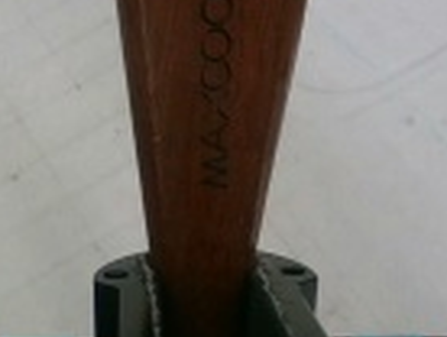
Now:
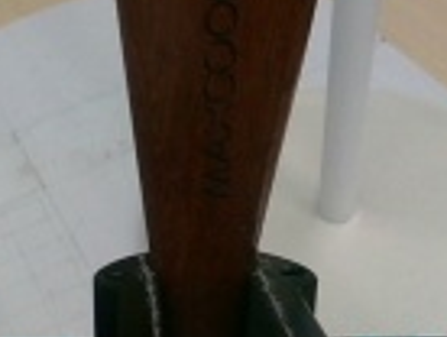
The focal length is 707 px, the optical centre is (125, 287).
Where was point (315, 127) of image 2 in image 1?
out of view
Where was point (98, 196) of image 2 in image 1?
out of view
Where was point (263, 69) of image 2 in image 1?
on the gripper
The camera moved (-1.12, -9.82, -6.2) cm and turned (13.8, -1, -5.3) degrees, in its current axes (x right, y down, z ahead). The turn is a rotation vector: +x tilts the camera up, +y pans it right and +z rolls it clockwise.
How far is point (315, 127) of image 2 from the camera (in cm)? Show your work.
Same point in image 1: out of view, so can't triangulate
Depth by eye ≈ 42.5 cm
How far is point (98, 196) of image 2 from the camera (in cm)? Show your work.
Same point in image 1: out of view, so can't triangulate
Depth by eye ≈ 43.6 cm
